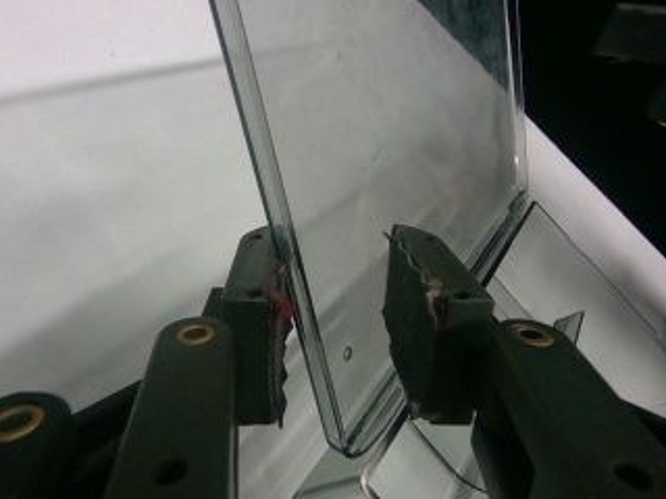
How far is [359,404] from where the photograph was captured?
103 millimetres

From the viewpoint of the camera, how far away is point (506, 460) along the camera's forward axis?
0.212 feet

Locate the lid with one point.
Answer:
[396,115]

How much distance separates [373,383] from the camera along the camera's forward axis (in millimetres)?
108

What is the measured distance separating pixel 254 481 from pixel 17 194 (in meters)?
0.114

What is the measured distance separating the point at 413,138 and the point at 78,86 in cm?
13.0

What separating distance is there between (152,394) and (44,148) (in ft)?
0.429

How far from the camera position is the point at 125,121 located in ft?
0.565

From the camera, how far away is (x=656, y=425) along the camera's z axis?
65 mm

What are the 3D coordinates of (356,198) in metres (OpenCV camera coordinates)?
(0.006, -0.014, 0.124)

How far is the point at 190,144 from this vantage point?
0.607ft

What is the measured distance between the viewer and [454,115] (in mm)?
180

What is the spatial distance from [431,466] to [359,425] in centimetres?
8.4

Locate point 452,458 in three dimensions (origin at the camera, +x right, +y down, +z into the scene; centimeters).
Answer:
(4.5, 7.9, 17.4)

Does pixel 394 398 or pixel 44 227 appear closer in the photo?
pixel 394 398

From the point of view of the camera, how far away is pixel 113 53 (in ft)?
0.617

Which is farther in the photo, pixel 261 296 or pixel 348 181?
pixel 348 181

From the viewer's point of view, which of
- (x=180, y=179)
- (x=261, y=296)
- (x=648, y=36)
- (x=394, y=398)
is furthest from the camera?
(x=648, y=36)
